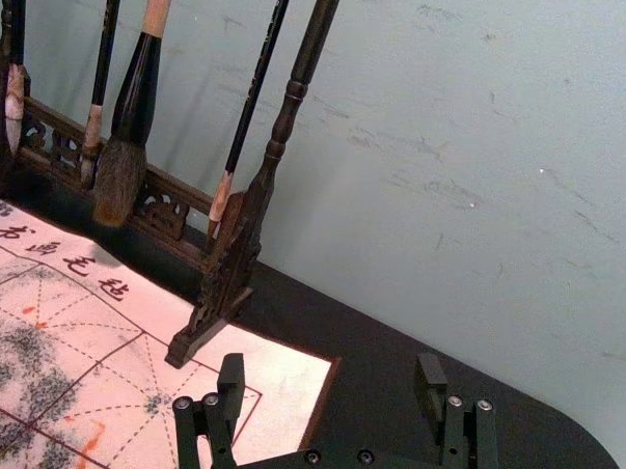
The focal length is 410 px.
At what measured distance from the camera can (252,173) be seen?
16.75 inches

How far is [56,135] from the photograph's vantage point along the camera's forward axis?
0.336m

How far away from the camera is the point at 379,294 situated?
1.396 ft

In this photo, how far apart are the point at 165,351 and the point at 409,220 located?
24.4cm

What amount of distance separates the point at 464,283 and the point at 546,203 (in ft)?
0.337

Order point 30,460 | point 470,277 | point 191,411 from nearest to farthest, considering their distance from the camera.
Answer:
point 191,411 < point 30,460 < point 470,277

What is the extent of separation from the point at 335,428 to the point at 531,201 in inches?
9.90

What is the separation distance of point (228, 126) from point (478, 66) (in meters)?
0.238

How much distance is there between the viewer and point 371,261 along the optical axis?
41.7cm

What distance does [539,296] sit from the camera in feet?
1.251

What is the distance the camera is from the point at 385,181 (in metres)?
0.388

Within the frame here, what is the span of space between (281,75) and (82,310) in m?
0.266

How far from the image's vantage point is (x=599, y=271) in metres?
0.360

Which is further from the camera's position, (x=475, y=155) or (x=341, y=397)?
(x=475, y=155)

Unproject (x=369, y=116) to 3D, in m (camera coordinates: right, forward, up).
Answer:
(0.051, 0.375, 0.108)

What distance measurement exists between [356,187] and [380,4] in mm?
159

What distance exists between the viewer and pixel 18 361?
0.248m

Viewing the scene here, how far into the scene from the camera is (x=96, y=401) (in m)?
0.240

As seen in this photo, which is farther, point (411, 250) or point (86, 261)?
point (411, 250)

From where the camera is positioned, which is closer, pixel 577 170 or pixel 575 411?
pixel 577 170

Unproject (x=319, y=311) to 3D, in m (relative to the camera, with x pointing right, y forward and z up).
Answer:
(0.006, 0.407, -0.077)

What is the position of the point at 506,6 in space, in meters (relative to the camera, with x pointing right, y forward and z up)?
(0.151, 0.318, 0.178)

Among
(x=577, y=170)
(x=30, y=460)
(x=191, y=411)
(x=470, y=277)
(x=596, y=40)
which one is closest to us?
(x=191, y=411)
